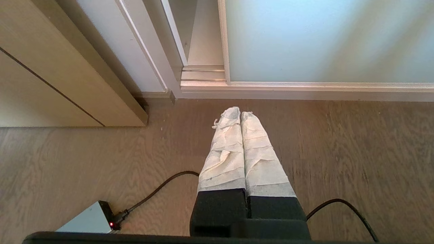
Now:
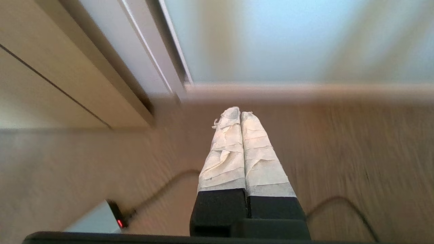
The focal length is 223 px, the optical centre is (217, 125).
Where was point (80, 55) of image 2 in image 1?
[70, 48]
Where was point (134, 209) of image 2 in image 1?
[127, 211]
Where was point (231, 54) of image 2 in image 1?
[228, 51]
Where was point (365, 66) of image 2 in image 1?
[365, 65]
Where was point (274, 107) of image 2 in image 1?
[272, 106]
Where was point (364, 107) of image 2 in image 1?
[362, 108]
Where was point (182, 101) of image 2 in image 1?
[177, 99]
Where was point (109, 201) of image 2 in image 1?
[100, 201]
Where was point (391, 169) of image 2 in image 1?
[389, 170]
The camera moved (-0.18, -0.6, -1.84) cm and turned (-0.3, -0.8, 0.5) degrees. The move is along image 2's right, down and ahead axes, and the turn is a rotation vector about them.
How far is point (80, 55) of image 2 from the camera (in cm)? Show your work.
Same point in image 1: (70, 48)
Lens distortion: small
With the camera's turn undone = (70, 48) rotated by (0.3, 0.8, -0.5) degrees = (74, 49)
Shift in x = 74 - 80 = -6 px, too small to triangulate
Depth ≈ 45.9 cm
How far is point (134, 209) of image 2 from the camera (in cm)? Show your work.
Same point in image 1: (127, 211)
Lens distortion: small
With the camera's turn undone = (127, 211) rotated by (0.3, 0.8, -0.5) degrees = (132, 210)
Shift in x = 132 - 134 = -2 px, too small to triangulate
Depth ≈ 70.9 cm
